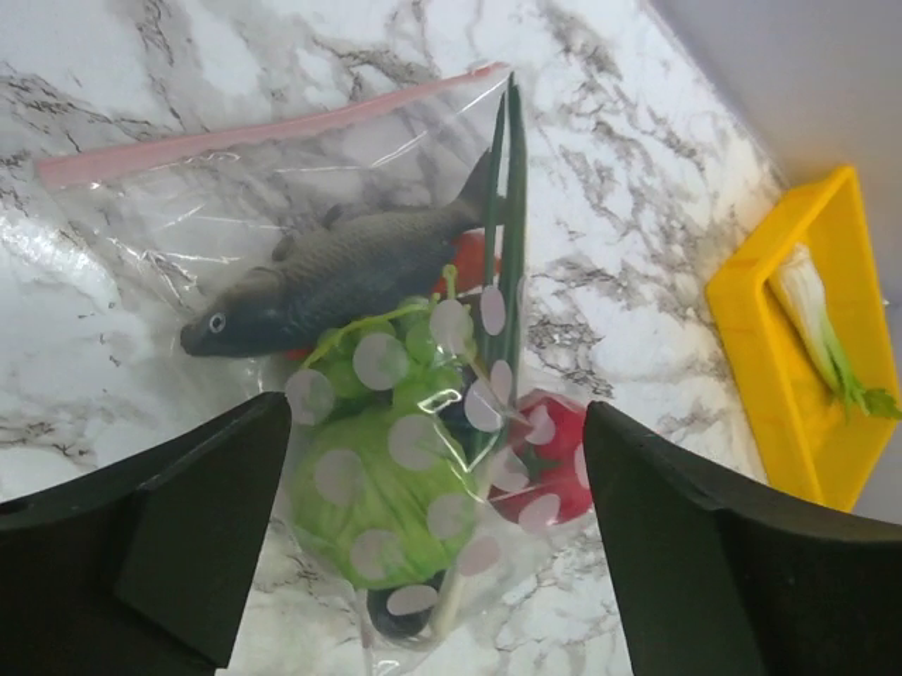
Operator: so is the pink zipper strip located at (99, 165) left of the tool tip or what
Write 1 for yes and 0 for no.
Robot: 1
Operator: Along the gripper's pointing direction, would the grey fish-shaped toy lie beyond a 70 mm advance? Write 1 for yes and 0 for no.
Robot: 1
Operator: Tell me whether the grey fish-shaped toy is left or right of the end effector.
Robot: Left
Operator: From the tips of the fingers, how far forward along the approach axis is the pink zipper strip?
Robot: 159 mm
